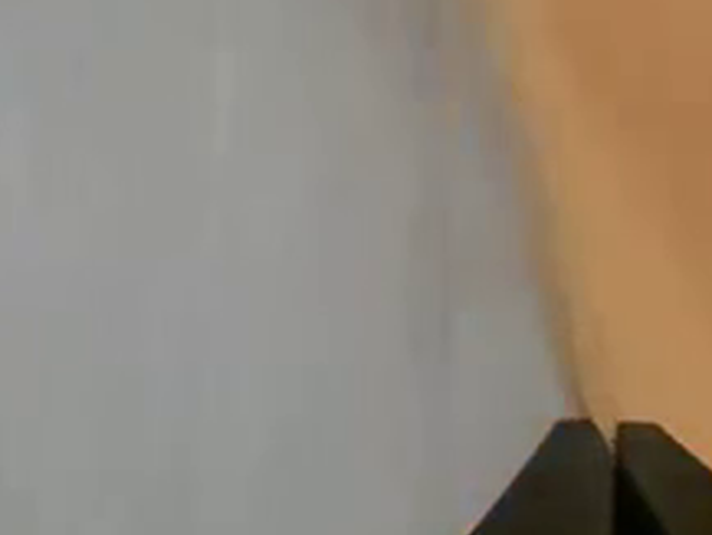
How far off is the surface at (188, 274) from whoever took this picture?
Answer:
It's roughly 308 mm from the lens.
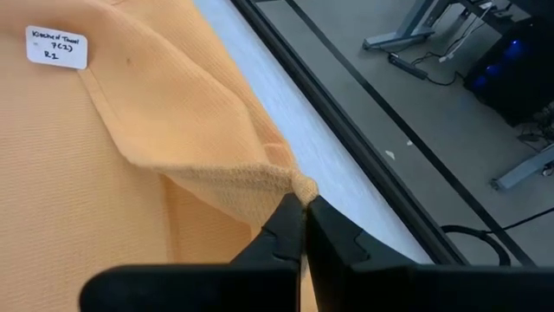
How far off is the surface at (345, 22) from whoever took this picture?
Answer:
It's roughly 2089 mm from the lens.
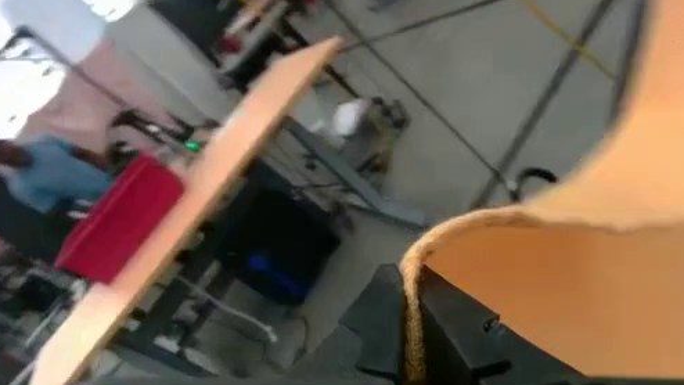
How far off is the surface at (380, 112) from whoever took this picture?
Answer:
It's roughly 2932 mm from the lens.
